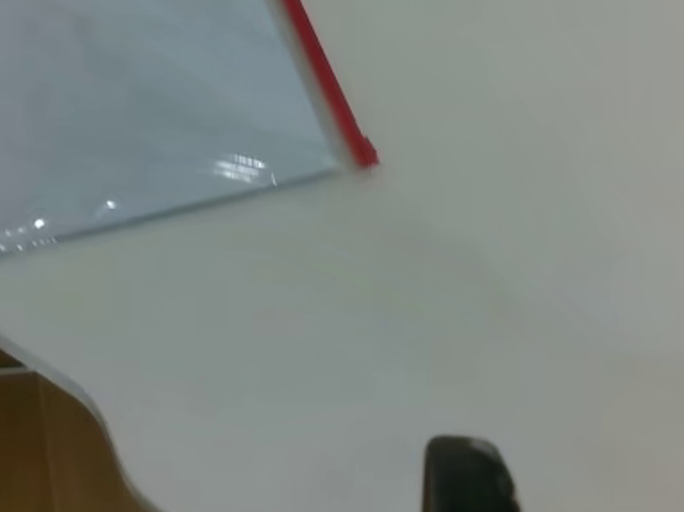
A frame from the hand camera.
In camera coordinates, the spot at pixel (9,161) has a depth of 20.9 inches.
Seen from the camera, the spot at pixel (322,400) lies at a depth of 19.5 inches.
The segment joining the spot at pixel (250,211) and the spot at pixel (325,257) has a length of 1.7 inches.
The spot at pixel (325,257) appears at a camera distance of 20.9 inches.
